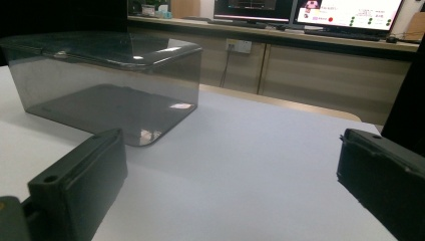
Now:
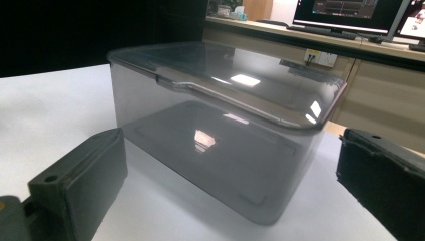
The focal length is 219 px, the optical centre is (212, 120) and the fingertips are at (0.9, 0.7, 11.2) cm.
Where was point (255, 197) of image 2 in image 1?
[134, 132]
